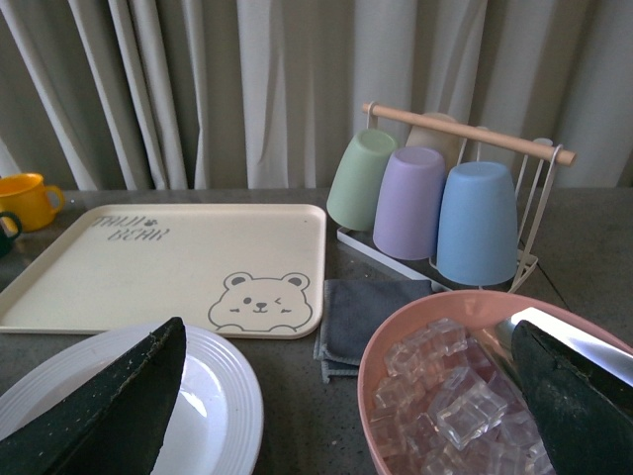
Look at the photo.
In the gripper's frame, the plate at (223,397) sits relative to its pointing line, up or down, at 19.8 cm down.
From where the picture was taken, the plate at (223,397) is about 31.8 cm away.
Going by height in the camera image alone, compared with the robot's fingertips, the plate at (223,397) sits lower.
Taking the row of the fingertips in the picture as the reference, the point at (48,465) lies below it.
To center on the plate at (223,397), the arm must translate left.
